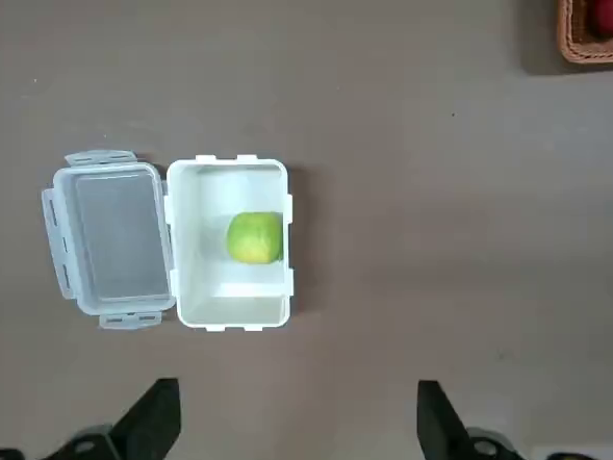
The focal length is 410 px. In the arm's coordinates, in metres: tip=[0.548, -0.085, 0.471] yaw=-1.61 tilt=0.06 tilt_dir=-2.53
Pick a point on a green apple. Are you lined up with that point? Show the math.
Green apple: at (255, 236)
Where the gripper would land: (310, 234)
Gap right in the picture ≈ -0.071 m
Gap up in the picture ≈ 0.009 m
Picture right, in the arm's axes = (cos(yaw), sin(yaw)) = (cos(-1.61), sin(-1.61)) = (-0.039, -0.999)
Picture up, in the arm's axes = (-sin(yaw), cos(yaw)) = (0.999, -0.039)
Move = gap right × picture right + gap up × picture up = -0.071 × (-0.039, -0.999) + 0.009 × (0.999, -0.039) = (0.012, 0.071) m
Target = tip + move = (0.548, -0.085) + (0.012, 0.071) = (0.560, -0.014) m
Distance to move = √(0.012² + 0.071²) = 0.072 m
Lined up (within 0.02 m)? 0.072 ≥ 0.02, so no
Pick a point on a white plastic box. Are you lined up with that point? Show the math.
White plastic box: at (229, 311)
Where the gripper would land: (310, 234)
Gap right in the picture ≈ -0.118 m
Gap up in the picture ≈ -0.103 m
Picture right, in the arm's axes = (cos(yaw), sin(yaw)) = (cos(-1.61), sin(-1.61)) = (-0.039, -0.999)
Picture up, in the arm's axes = (-sin(yaw), cos(yaw)) = (0.999, -0.039)
Move = gap right × picture right + gap up × picture up = -0.118 × (-0.039, -0.999) + (-0.103) × (0.999, -0.039) = (-0.098, 0.122) m
Target = tip + move = (0.548, -0.085) + (-0.098, 0.122) = (0.450, 0.037) m
Distance to move = √((-0.098)² + 0.122²) = 0.156 m
Lined up (within 0.02 m)? 0.156 ≥ 0.02, so no
